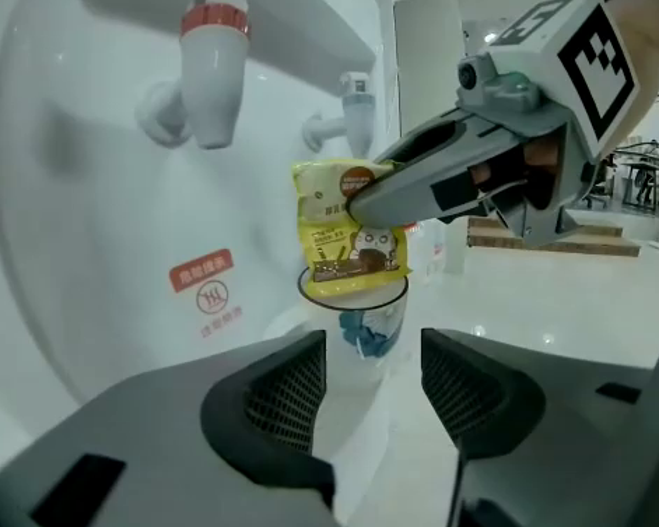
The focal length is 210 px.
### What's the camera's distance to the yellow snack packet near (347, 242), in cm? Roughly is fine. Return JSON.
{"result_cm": 16}

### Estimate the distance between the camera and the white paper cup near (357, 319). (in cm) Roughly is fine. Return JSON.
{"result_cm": 14}

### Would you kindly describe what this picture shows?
A handheld gripper with a black-and-white marker holds a yellow packet over a cup beside a white dispenser with two taps, while another gripper's jaws are open in the foreground.

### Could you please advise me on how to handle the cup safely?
Hold it gently by its sides and keep it upright so nothing spills.

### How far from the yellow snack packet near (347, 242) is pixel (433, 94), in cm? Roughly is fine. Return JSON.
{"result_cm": 143}

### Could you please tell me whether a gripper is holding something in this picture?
Yes, the gripper at the upper right is holding a yellow packet.

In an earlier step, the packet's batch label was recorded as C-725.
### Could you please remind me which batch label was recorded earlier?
Batch label C-725.

